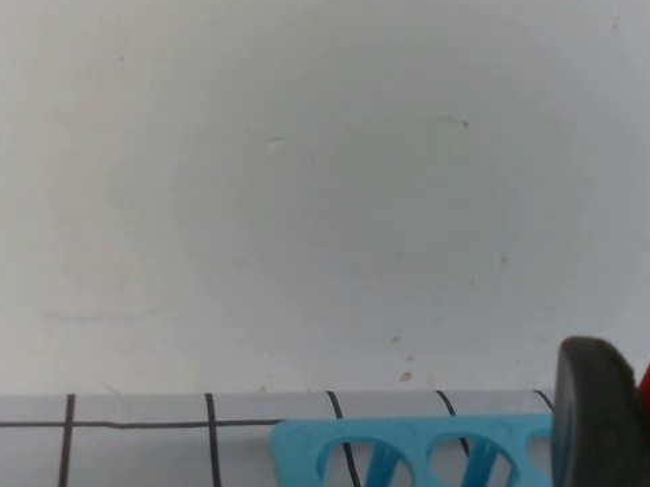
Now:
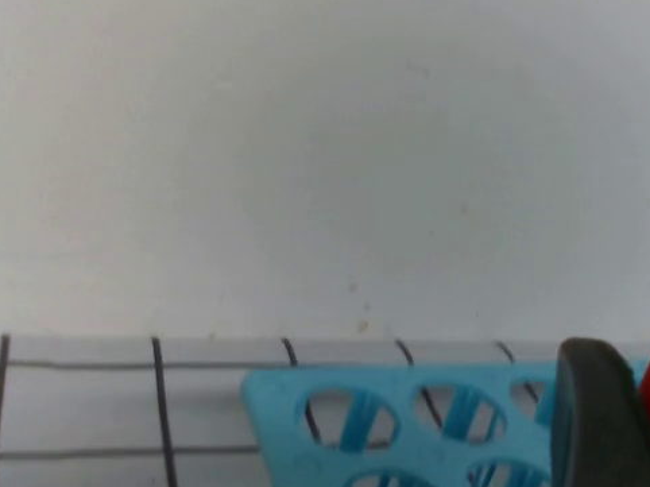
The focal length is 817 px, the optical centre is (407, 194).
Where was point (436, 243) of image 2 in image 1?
[474, 296]
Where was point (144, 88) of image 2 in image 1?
[192, 166]
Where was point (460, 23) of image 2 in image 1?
[489, 89]
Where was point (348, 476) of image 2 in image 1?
out of view
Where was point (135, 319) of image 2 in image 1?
[190, 378]
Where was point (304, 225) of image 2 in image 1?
[345, 285]
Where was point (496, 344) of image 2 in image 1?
[535, 392]
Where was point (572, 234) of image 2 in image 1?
[609, 282]
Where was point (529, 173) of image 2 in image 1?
[563, 226]
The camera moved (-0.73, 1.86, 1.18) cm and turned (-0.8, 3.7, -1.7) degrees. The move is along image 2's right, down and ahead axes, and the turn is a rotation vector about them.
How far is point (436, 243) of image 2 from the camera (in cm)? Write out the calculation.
In image 1: (474, 296)
Lens distortion: small
Without the rotation = (474, 296) rotated by (0.8, -3.7, 1.7) degrees = (418, 285)
Disparity in y = 285 - 243 = 42 px
Pixels from centre = 285 - 194 = 91 px
Depth = (focal length * move down - pixels from centre * move ahead) / disparity = (817 * 1.86 - 91 * 1.18) / 42 = (1519.62 - 107.38) / 42 = 1412.24 / 42 = 33.6 cm
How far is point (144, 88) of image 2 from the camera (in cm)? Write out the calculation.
In image 1: (192, 166)
Lens distortion: small
Without the rotation = (192, 166) rotated by (0.8, -3.7, 1.7) degrees = (136, 147)
Disparity in y = 147 - 88 = 59 px
Pixels from centre = 147 - 194 = -47 px
Depth = (focal length * move down - pixels from centre * move ahead) / disparity = (817 * 1.86 - (-47) * 1.18) / 59 = (1519.62 - (-55.46)) / 59 = 1575.08 / 59 = 26.7 cm
